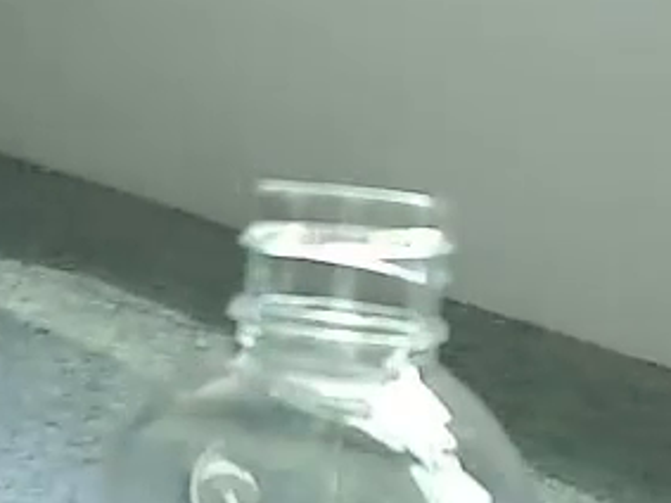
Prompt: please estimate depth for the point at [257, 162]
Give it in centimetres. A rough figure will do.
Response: 56 centimetres

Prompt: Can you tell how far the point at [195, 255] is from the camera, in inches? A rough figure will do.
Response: 21 inches

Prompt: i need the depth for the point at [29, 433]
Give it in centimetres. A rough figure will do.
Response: 38 centimetres

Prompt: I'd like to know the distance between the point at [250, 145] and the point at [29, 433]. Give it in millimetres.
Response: 228 millimetres

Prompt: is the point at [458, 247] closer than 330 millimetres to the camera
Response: no

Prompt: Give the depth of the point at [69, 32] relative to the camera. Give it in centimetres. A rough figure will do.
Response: 61 centimetres

